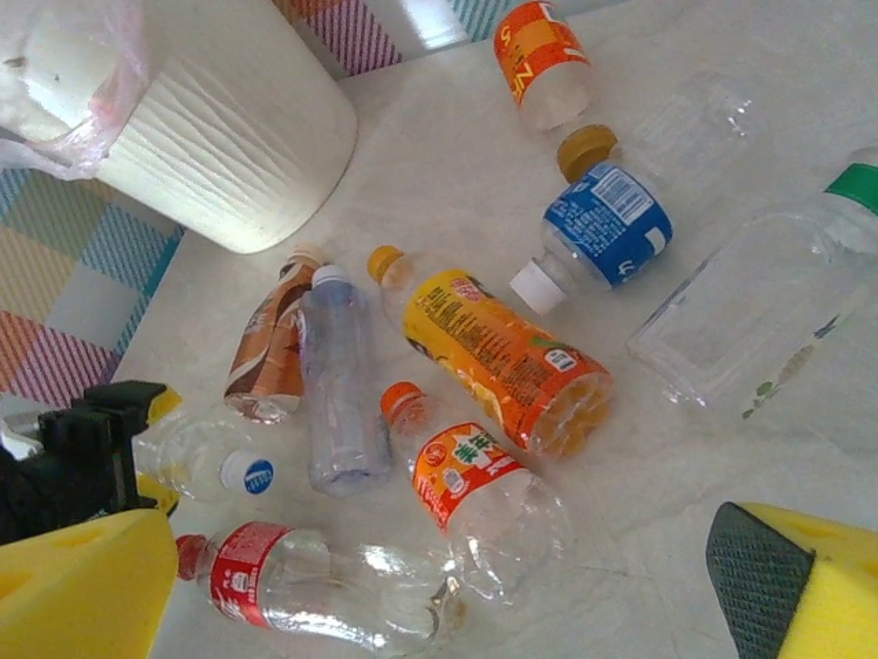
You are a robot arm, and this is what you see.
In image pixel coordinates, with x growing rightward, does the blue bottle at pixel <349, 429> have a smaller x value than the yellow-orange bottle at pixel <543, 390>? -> Yes
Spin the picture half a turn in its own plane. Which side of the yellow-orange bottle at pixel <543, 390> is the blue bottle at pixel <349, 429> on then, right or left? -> Right
